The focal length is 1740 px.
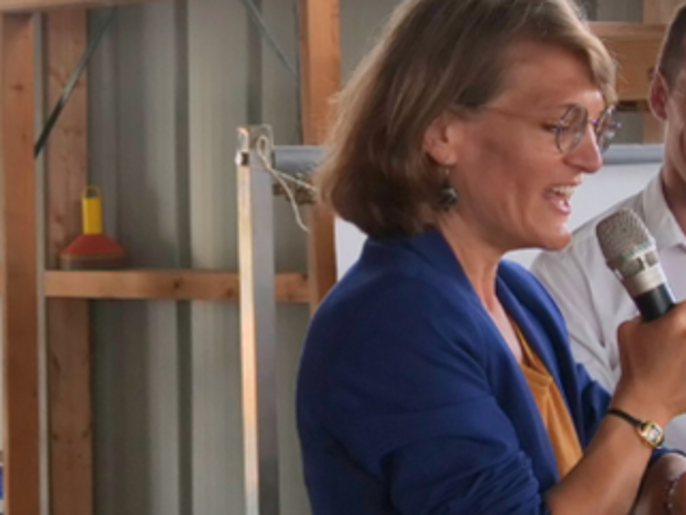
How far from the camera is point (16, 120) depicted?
5.48 metres

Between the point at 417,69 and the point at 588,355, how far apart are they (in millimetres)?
796

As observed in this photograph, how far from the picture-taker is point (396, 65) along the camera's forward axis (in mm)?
2136

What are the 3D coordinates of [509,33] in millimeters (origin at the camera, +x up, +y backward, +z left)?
(264, -2086, -193)

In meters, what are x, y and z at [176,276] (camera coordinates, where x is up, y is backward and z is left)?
(-0.06, -5.62, 0.54)

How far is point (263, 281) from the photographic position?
3286mm

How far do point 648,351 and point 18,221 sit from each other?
3846 mm

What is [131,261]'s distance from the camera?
5980 mm

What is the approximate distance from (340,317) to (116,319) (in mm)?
4091

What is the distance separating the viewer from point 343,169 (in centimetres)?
217

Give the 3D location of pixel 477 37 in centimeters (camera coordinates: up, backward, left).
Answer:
(26, -209, -16)

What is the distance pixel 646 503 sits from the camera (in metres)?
2.11

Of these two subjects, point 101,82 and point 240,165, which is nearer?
point 240,165

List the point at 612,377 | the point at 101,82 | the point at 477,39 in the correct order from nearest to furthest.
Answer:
the point at 477,39 < the point at 612,377 < the point at 101,82

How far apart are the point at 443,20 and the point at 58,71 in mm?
3954

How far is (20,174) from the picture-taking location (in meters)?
5.52

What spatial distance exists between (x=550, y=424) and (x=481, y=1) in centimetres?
52

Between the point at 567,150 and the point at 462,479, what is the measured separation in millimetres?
459

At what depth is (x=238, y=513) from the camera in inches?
226

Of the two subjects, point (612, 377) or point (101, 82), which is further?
point (101, 82)

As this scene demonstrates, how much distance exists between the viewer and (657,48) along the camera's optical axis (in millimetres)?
3951

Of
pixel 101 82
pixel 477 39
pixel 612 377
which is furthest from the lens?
pixel 101 82
